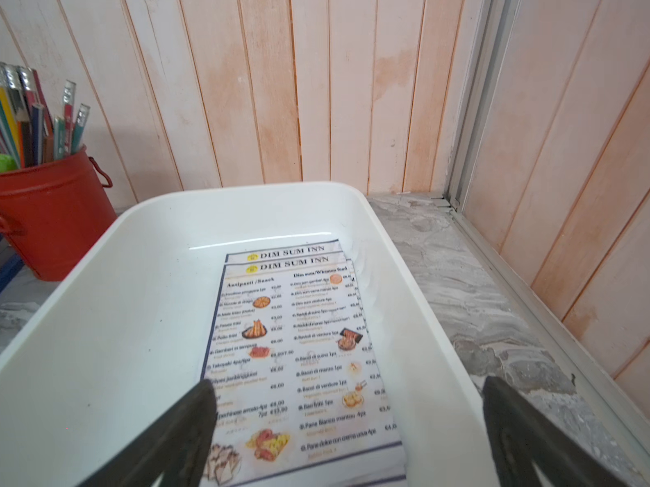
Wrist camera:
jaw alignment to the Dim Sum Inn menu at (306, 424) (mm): 33 to the left; 105 down
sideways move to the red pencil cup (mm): 300 to the left
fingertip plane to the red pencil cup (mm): 187
